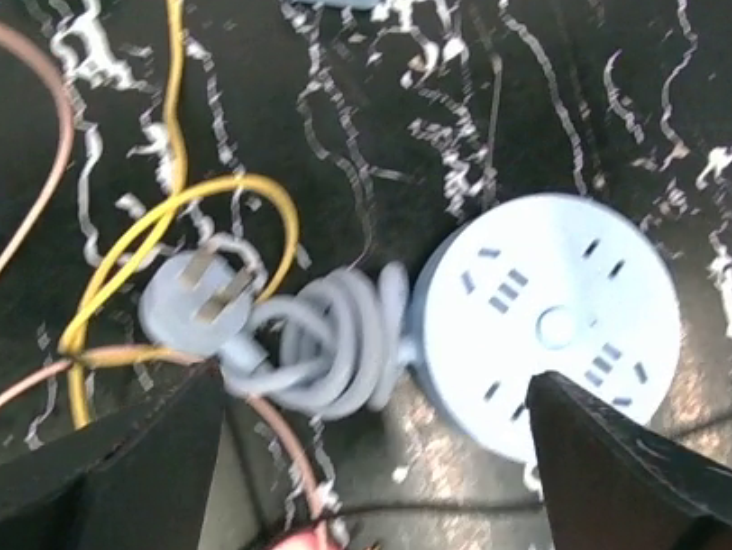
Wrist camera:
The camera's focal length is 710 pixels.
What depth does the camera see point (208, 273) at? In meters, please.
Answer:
0.258 meters
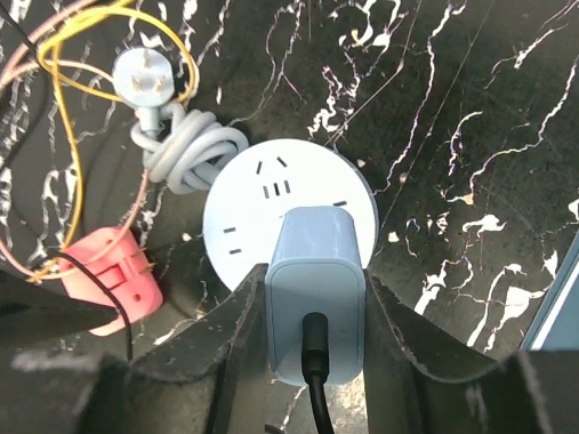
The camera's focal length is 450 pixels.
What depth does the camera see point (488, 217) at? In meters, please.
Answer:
0.252 meters
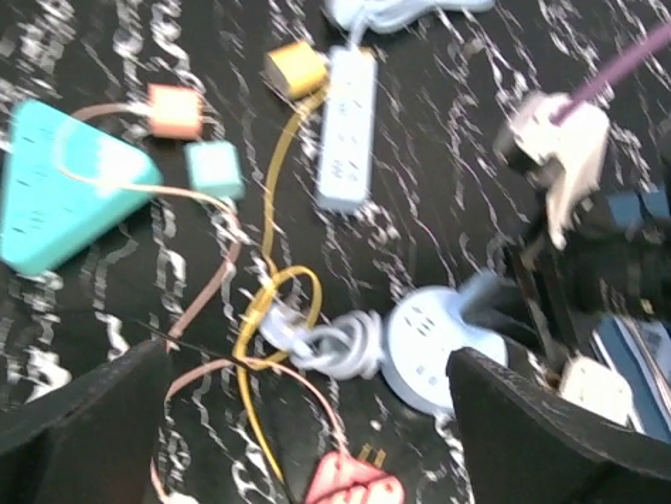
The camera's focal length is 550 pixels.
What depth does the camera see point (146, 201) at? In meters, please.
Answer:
0.481 meters
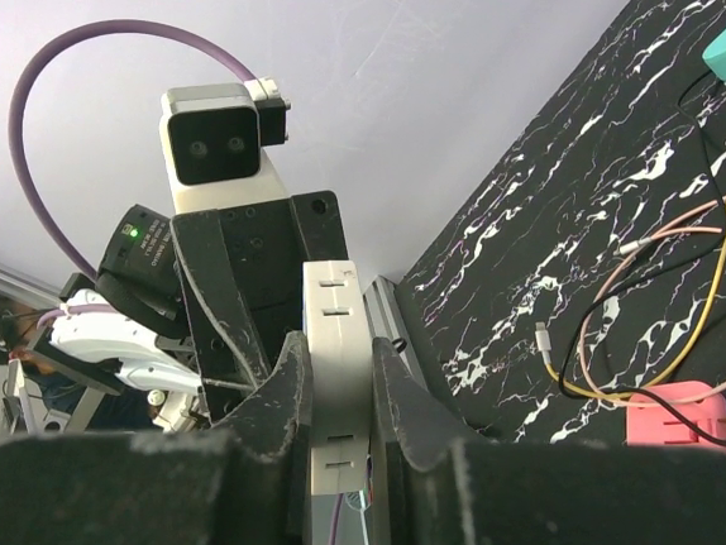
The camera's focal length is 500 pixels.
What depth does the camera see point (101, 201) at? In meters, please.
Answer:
0.695 meters
